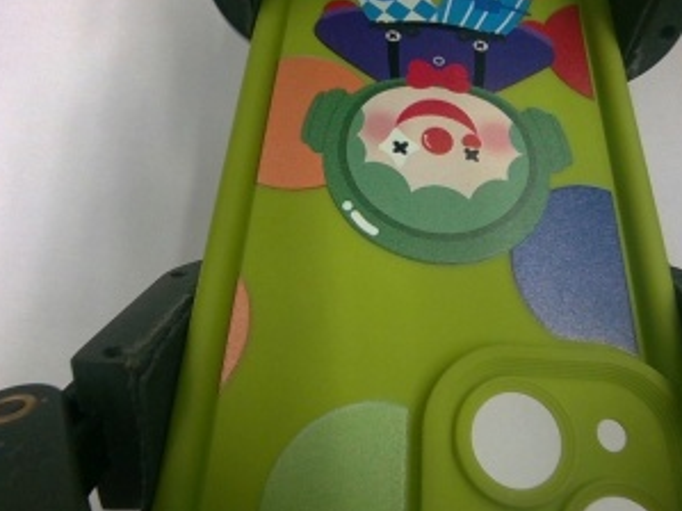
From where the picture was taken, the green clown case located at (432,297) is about 71 millimetres away.
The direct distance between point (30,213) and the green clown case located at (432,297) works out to 155 millimetres.
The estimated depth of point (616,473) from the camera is 59 millimetres.
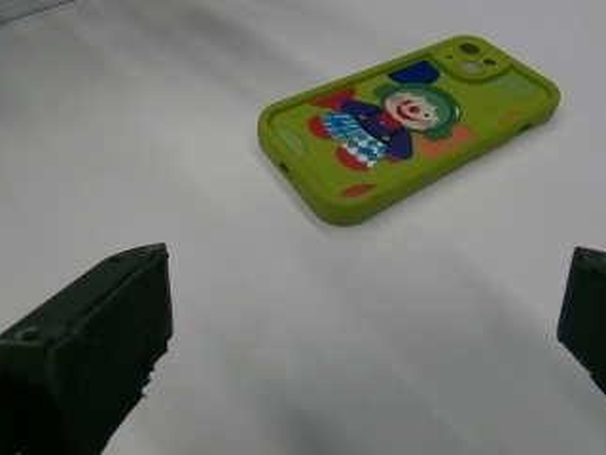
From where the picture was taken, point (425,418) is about 128 millimetres away.
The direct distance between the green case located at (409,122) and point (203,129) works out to 104 millimetres.
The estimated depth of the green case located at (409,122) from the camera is 196 millimetres.
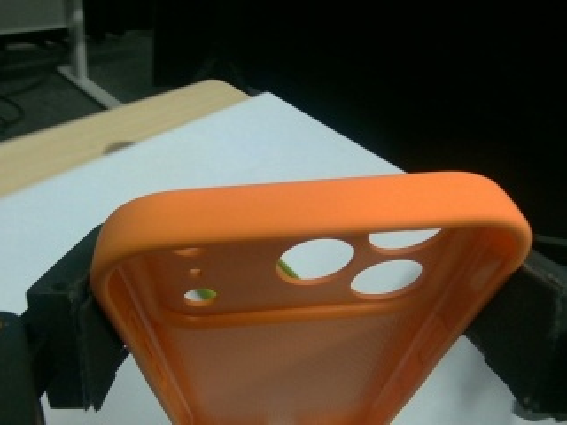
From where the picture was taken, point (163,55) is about 1494 millimetres away.
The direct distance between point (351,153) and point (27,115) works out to 1420 millimetres.
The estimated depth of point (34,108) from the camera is 1437 millimetres.
